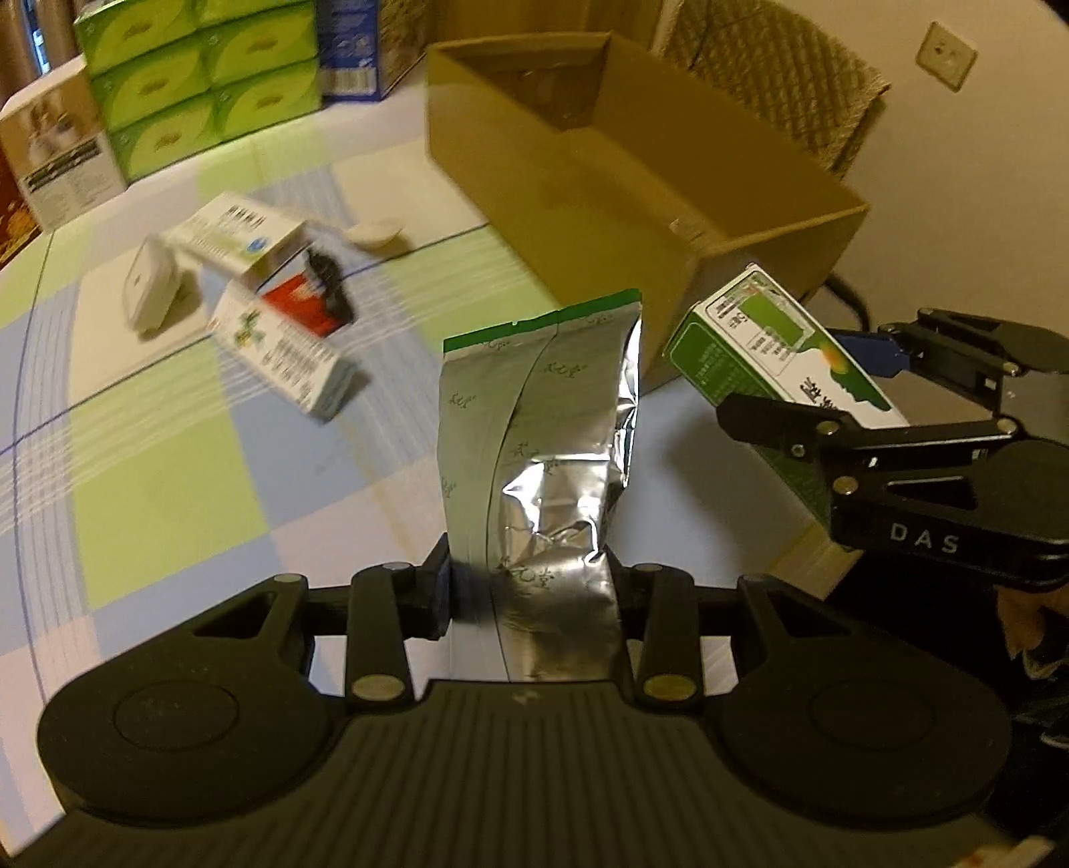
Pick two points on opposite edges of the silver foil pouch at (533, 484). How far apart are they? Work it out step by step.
Physical span: about 4.8 cm
Edge pixels: (441, 481), (624, 487)
Span in pixels = sqrt((624 - 441)^2 + (487 - 481)^2) = 183 px
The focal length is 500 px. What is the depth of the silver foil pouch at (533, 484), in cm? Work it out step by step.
Distance from the camera = focal length * physical span / span in pixels = 500 * 4.8 / 183 = 13.1 cm
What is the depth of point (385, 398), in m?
0.31
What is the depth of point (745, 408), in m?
0.16
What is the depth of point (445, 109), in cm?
36.7
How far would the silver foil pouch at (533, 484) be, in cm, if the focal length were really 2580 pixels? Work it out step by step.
Distance from the camera = focal length * physical span / span in pixels = 2580 * 4.8 / 183 = 67.7 cm
